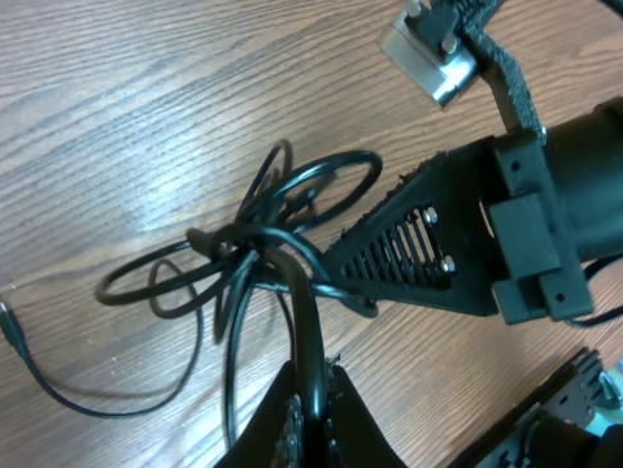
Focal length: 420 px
closer one (the spot at (188, 50), the spot at (393, 169)): the spot at (188, 50)
the spot at (21, 407) range from camera: 0.30 metres
the spot at (487, 108)/the spot at (48, 238) farther from lens: the spot at (487, 108)
the spot at (242, 22) depth: 0.37 metres
range to the spot at (64, 280): 0.31 metres
